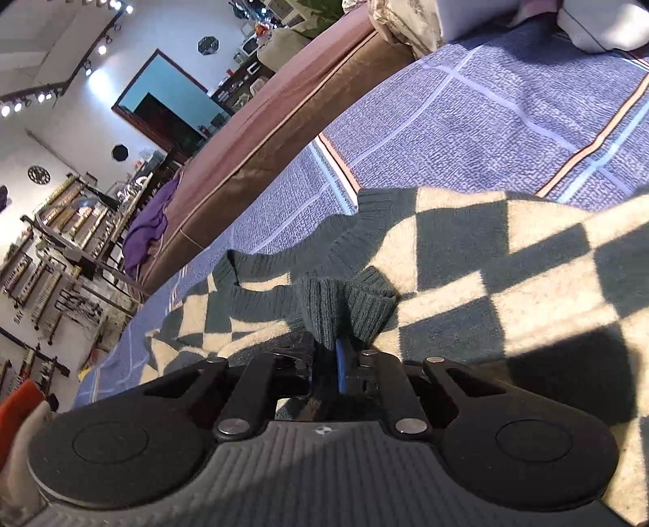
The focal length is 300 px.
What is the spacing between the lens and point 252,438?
54 millimetres

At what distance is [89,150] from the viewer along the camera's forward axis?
3.48 m

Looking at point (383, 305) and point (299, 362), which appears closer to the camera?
point (299, 362)

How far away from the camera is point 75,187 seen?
3.38 m

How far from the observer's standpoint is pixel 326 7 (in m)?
1.40

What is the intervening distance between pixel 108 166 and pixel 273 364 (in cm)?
538.1

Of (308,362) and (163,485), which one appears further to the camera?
(308,362)

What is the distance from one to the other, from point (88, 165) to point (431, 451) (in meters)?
5.57

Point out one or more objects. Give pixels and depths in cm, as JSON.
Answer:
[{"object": "ribbed cuff", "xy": [344, 304], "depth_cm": 13.9}]

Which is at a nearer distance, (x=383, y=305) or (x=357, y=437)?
(x=357, y=437)

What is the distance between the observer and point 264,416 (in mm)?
62

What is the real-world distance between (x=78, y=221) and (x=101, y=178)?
3.710ft

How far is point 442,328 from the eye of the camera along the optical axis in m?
0.13

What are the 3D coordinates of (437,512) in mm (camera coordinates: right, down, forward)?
(17, 38, 33)

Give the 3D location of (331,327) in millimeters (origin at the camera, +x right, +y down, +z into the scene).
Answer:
(2, 26, 131)

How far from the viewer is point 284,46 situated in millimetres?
1718

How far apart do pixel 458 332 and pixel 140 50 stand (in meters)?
5.39

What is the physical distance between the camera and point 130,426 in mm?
48
